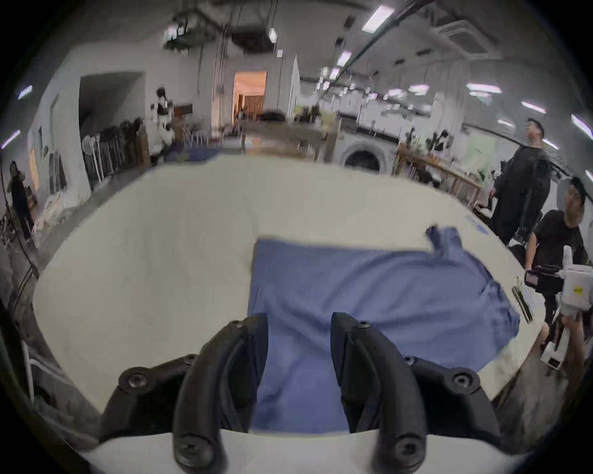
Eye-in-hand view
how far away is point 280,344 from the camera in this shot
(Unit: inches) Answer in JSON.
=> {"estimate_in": 7.8}
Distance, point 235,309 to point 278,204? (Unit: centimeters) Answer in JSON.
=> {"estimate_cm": 31.1}
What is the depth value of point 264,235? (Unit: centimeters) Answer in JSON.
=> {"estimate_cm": 35.9}
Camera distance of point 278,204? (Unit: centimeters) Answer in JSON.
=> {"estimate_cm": 46.9}
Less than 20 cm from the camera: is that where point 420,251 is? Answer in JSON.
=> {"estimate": false}
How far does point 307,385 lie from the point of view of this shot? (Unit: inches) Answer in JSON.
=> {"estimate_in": 6.3}
